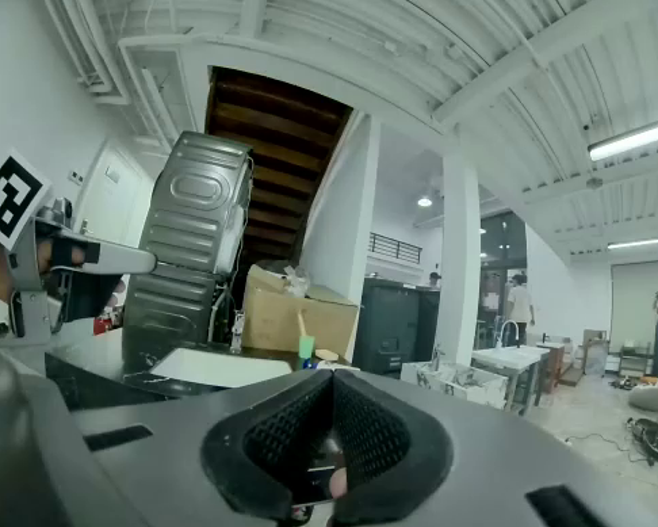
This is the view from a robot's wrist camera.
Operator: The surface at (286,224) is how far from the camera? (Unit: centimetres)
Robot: 261.3 centimetres
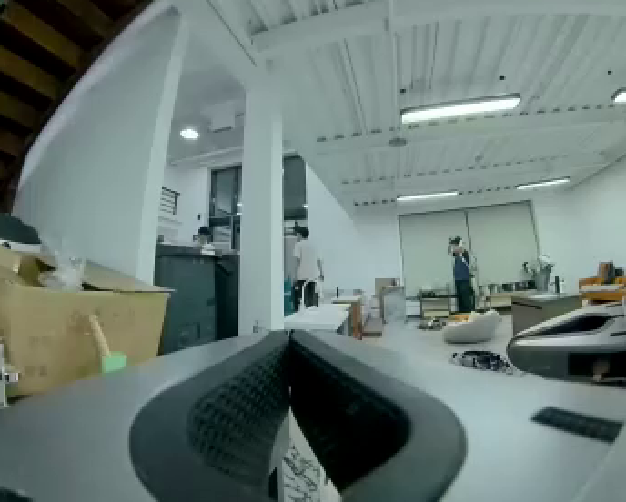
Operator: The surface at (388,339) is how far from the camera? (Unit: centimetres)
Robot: 460.0 centimetres
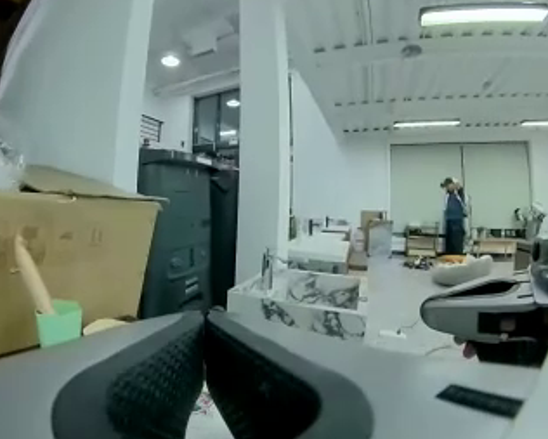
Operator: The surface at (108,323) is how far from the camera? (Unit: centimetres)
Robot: 40.5 centimetres
